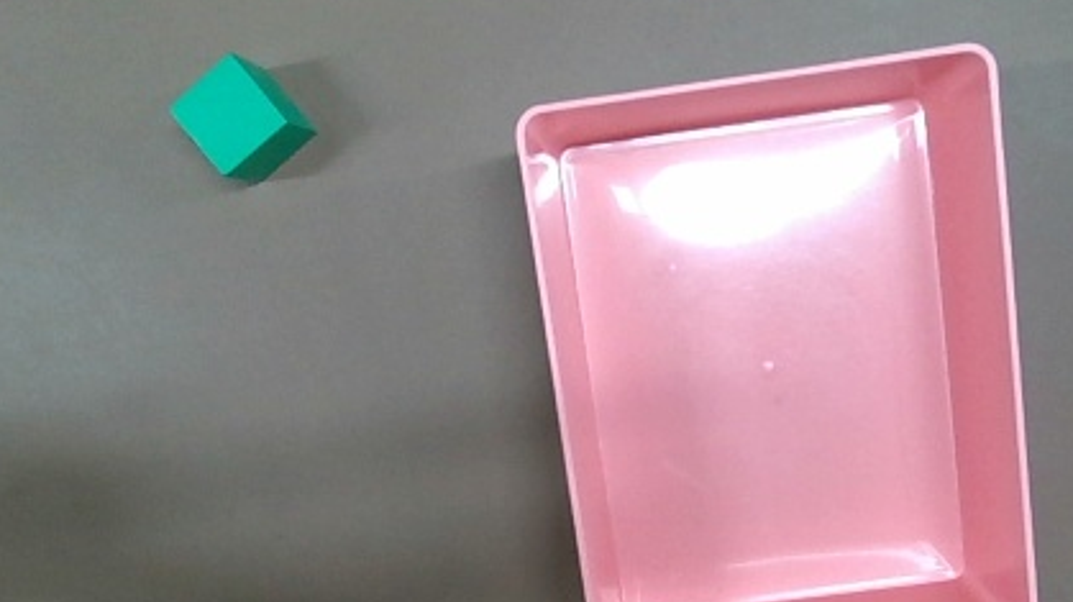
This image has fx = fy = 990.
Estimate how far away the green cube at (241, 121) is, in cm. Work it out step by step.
Actual span ~ 5.4 cm
Edge pixels: (206, 153), (278, 88)
Apparent span = sqrt((278 - 206)**2 + (153 - 88)**2) = 97 px
Depth = focal length * actual span / apparent span = 990 * 5.4 / 97 = 55.1 cm
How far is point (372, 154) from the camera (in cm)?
59.8
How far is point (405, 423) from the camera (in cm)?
62.5
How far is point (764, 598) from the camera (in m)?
0.64
